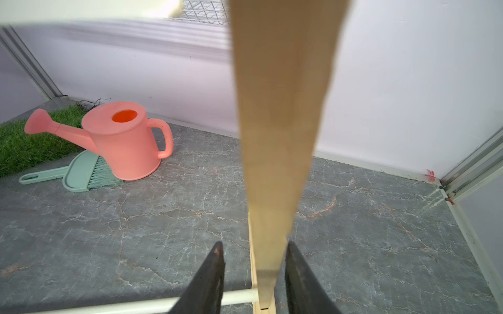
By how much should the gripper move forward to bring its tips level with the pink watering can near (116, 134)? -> 20.3 cm in the pointing direction.
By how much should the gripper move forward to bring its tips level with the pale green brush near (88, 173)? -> 24.3 cm in the pointing direction.
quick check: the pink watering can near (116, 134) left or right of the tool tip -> Should be left.
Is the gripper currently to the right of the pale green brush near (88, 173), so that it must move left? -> yes
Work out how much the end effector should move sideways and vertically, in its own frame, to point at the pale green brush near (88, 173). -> Go 34.4 cm to the left and 11.2 cm down.
